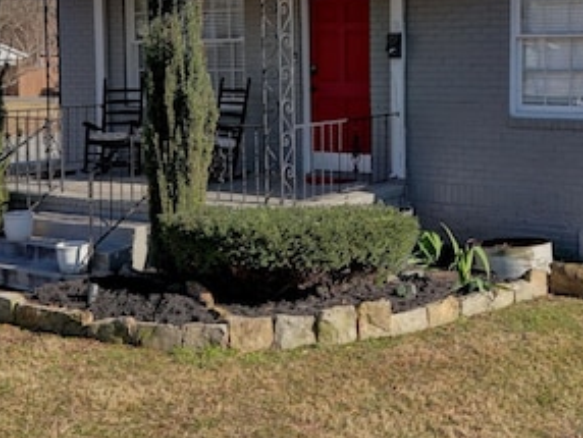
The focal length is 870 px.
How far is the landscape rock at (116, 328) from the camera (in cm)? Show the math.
Opposite edges: (89, 330), (135, 330)
Physical span ~ 31.2 cm
Span in the image = 135 - 89 = 46 px
Distance = focal length * physical span / span in the image = 870 * 31.2 / 46 = 590.1 cm
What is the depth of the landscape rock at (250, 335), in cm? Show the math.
Opposite edges: (228, 334), (273, 334)
Physical span ~ 30.2 cm
Span in the image = 273 - 228 = 45 px
Distance = focal length * physical span / span in the image = 870 * 30.2 / 45 = 583.9 cm
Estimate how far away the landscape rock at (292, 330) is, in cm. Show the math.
Opposite edges: (273, 334), (315, 334)
Physical span ~ 28.0 cm
Span in the image = 315 - 273 = 42 px
Distance = focal length * physical span / span in the image = 870 * 28.0 / 42 = 580.0 cm
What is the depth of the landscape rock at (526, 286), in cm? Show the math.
Opposite edges: (508, 285), (548, 272)
Physical span ~ 34.9 cm
Span in the image = sqrt((548 - 508)**2 + (285 - 272)**2) = 42 px
Distance = focal length * physical span / span in the image = 870 * 34.9 / 42 = 722.9 cm
